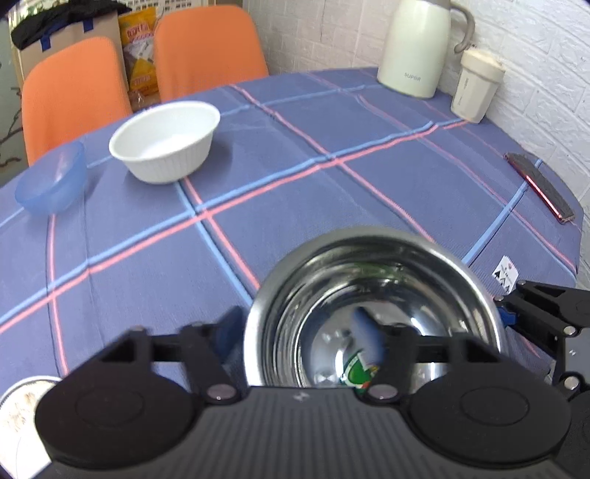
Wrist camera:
From where the picture was taken, the point at (x=194, y=145) is about 8.4 inches away.
From the tabletop near (x=332, y=184) to the point at (x=454, y=122) it is 13.2 inches.
The distance from the camera to the tabletop near (x=332, y=184) is 10.2 inches.
The depth at the point at (x=488, y=276) is 8.1 inches.
Out of the point at (x=143, y=96) and the point at (x=454, y=122), closest to the camera is the point at (x=454, y=122).
The picture puts the point at (x=306, y=415) at a depth of 2.1 inches.
